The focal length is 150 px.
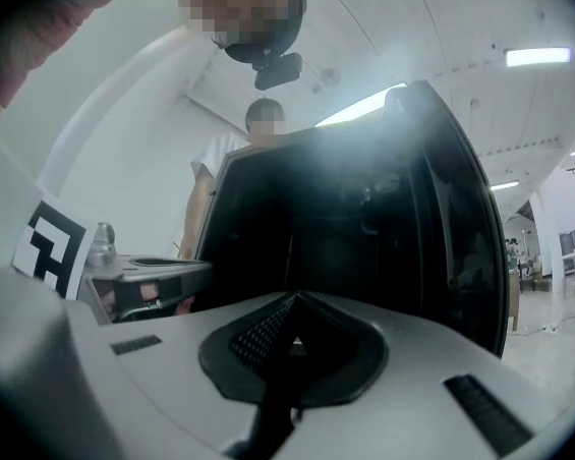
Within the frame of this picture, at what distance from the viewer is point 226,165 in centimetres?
29.3

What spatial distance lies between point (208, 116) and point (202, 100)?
0.839ft

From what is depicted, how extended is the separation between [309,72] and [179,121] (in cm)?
168.2

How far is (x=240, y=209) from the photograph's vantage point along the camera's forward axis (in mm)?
313

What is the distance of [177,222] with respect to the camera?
57.98 inches

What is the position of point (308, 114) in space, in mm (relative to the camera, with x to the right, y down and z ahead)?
(269, -1537, 1714)

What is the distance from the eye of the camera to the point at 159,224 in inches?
53.34

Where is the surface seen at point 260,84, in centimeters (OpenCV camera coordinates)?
(-5.3, -25.3, 20.4)

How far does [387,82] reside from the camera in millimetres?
1058

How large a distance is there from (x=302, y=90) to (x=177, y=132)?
1613mm

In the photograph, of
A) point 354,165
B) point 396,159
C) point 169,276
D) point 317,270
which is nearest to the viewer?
point 169,276

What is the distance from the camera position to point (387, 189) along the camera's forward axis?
0.18m

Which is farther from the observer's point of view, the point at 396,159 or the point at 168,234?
the point at 168,234

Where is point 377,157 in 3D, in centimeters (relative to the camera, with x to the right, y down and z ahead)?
(12.7, -10.2, 18.3)

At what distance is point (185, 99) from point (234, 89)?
2.297 ft

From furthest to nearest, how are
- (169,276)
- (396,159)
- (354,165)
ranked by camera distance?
(354,165) → (396,159) → (169,276)

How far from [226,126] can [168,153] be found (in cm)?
91.1

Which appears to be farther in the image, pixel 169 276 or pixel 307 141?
pixel 307 141

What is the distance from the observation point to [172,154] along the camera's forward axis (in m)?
1.44

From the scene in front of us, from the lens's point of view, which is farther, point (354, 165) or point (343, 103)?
point (343, 103)

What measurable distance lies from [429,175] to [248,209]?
1.022 feet

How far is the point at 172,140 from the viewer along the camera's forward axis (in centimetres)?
142.6

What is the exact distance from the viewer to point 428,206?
0.357 feet
